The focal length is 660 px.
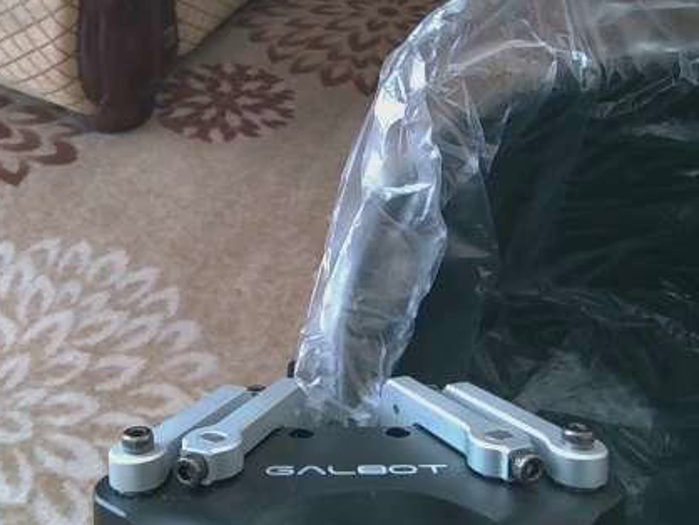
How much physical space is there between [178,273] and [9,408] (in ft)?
0.72

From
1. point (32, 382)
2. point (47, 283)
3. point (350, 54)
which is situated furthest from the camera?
point (350, 54)

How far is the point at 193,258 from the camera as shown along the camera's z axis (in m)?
0.75

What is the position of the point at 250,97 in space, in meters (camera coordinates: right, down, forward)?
(-0.152, -0.251, 0.983)

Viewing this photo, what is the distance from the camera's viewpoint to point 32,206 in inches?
30.71

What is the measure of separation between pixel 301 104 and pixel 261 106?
0.06 m

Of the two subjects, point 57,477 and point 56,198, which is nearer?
point 57,477

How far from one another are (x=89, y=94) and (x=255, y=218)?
265mm

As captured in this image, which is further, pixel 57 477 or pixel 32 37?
pixel 32 37

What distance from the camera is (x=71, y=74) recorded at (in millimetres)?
773

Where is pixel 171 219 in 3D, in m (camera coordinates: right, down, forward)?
(-0.217, -0.052, 0.789)

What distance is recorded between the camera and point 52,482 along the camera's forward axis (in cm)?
55.8

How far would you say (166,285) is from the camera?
2.356 ft

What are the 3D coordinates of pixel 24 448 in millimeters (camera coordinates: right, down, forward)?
(-290, 166, 576)

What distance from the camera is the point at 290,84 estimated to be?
101.8cm

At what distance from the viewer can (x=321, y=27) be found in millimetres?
1150

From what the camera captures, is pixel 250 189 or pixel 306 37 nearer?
pixel 250 189

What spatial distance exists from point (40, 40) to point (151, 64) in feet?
0.51

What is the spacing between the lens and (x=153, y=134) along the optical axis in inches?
35.41

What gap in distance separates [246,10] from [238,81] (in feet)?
0.78

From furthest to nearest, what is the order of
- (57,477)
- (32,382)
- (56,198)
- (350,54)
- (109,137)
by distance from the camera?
(350,54), (109,137), (56,198), (32,382), (57,477)

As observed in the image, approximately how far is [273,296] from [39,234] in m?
0.29

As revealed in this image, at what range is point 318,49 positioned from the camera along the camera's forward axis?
1.10 meters
